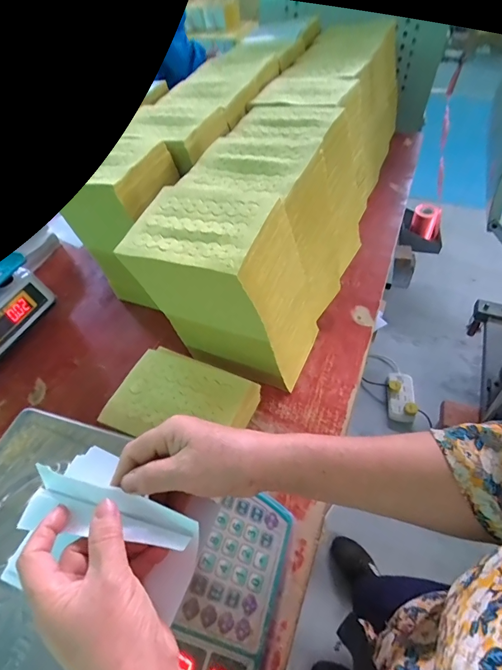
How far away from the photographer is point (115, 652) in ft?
0.68

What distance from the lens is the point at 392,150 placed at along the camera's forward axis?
0.88m

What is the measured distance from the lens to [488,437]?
30.0cm

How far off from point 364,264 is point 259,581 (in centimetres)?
51.4

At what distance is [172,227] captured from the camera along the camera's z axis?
398 millimetres

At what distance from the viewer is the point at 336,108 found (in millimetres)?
509

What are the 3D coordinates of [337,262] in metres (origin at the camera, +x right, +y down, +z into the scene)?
(0.145, -0.122, 0.601)

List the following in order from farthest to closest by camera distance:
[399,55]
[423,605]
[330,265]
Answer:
[399,55] → [330,265] → [423,605]

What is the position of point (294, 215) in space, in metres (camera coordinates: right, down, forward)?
(0.051, -0.141, 0.422)

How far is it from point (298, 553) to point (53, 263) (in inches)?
27.67

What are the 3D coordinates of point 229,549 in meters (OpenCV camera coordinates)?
(-0.020, 0.203, 0.339)

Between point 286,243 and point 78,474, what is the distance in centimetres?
33.1

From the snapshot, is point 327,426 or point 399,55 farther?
point 399,55

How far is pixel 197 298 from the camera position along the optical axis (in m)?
0.41

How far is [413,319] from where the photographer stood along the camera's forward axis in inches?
65.44

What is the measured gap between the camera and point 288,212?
1.342ft

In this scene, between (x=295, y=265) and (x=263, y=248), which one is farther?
(x=295, y=265)

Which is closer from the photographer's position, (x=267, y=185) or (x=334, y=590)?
(x=267, y=185)

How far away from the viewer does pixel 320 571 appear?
1.09 meters

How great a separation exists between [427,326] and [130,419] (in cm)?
154.3

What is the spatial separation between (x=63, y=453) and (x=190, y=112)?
0.53 meters

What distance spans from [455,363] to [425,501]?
4.737 feet

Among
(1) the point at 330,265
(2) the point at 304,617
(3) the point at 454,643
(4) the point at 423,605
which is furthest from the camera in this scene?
(2) the point at 304,617
